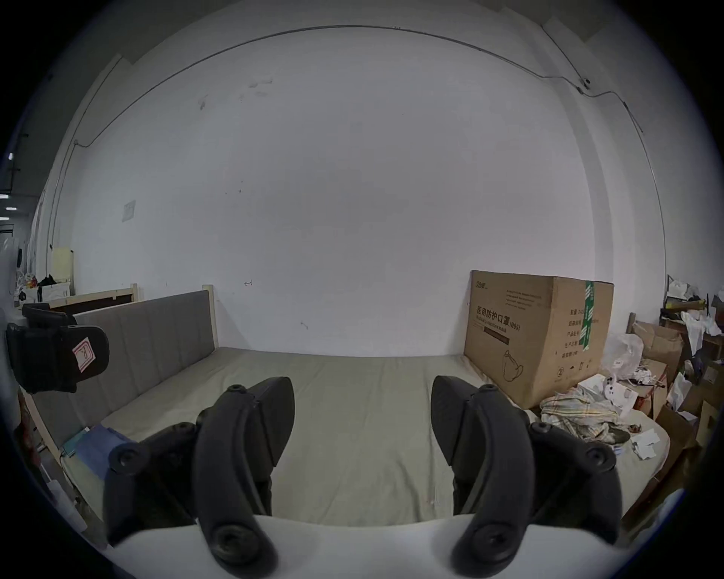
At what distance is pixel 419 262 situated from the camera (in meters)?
1.097

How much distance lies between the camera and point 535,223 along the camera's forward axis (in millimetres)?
1076

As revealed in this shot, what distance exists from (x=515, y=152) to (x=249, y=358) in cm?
209.8

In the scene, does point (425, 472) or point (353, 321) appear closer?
point (425, 472)

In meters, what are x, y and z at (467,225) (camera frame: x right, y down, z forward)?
(0.594, -0.362, 1.078)

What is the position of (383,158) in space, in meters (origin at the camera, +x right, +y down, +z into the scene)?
(0.120, -0.721, 1.035)

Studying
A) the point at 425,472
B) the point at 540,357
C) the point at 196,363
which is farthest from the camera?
the point at 196,363

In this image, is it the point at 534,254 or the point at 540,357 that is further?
the point at 534,254

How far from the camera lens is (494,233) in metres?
1.083

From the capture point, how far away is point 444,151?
1030 mm

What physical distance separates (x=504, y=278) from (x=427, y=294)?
16.61 inches

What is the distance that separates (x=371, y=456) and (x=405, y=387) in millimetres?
396

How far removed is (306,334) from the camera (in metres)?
1.121

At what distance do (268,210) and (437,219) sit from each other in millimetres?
921

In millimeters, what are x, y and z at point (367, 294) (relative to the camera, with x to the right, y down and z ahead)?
(27, 24, 1108)

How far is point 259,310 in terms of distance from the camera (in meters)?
1.103

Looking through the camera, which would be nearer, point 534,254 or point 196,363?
point 196,363

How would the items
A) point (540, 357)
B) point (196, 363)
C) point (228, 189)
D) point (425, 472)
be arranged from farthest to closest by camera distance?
1. point (228, 189)
2. point (196, 363)
3. point (540, 357)
4. point (425, 472)

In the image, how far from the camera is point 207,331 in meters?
0.999

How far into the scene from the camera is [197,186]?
3.332 ft

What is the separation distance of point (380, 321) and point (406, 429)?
0.629 metres

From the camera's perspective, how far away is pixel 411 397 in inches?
28.67

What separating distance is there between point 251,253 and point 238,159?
61.6cm
